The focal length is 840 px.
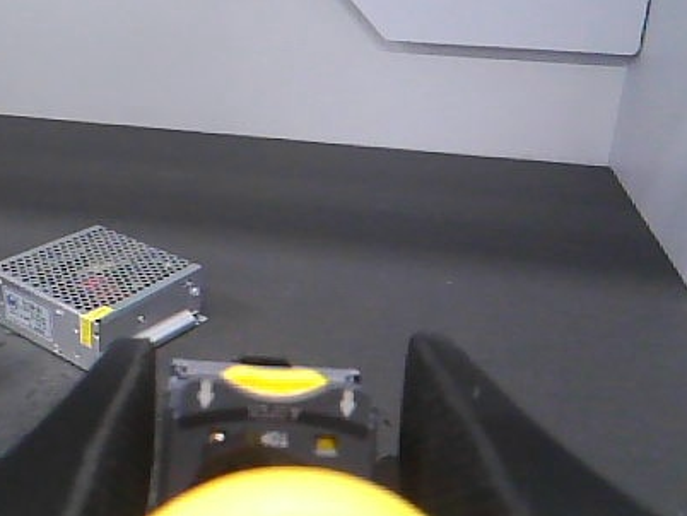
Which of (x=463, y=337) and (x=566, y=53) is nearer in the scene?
(x=463, y=337)

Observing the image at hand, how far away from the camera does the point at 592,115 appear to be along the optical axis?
96.5 centimetres

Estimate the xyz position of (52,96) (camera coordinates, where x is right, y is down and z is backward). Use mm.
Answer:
(-360, -199, -1014)

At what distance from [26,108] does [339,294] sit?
585mm

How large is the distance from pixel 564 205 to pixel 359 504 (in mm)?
811

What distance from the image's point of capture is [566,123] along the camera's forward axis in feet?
3.19

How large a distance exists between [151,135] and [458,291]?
1.574 feet

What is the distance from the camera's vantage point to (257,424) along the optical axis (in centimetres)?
10.6

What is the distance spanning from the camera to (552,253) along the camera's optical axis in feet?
2.45

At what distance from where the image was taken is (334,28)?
3.097ft

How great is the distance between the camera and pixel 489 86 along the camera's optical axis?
958 mm

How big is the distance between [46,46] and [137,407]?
38.77 inches

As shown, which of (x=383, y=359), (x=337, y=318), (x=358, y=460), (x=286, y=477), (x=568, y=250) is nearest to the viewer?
(x=286, y=477)

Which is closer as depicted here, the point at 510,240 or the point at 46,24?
the point at 510,240

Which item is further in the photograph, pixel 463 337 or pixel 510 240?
pixel 510 240

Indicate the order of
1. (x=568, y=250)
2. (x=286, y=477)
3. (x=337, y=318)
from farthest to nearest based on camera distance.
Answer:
(x=568, y=250)
(x=337, y=318)
(x=286, y=477)

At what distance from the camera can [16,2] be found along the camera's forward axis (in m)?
0.97

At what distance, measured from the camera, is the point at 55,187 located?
2.661 ft

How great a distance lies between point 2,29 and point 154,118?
21.1 cm

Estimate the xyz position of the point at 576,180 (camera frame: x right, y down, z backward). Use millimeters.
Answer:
(250, -85, -934)

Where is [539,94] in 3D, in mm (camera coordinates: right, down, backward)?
(219, -184, -958)

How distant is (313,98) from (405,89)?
108 millimetres

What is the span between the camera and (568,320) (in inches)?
25.10
